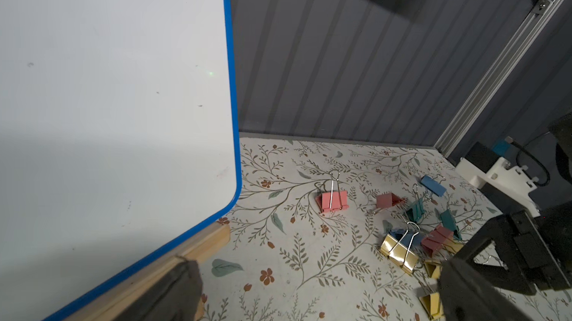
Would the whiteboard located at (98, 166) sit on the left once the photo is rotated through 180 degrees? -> No
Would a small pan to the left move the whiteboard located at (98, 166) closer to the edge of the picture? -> No
